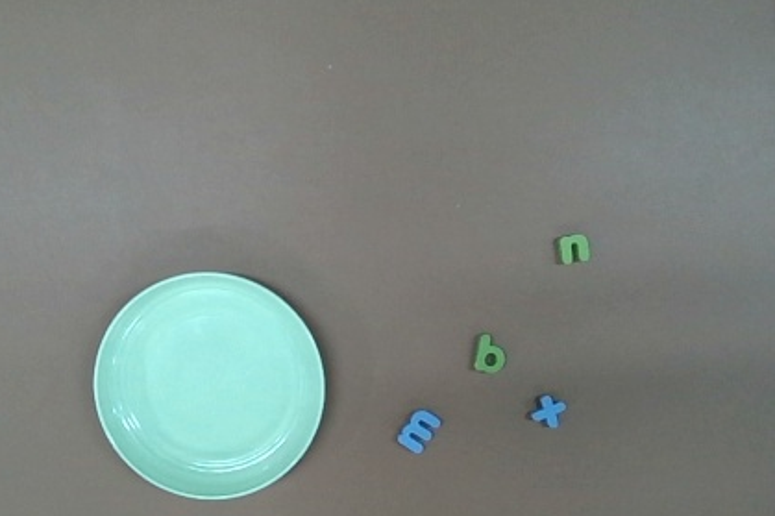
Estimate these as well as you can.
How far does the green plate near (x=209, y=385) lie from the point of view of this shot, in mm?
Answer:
Around 637 millimetres.
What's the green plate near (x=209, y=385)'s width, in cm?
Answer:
20.0 centimetres
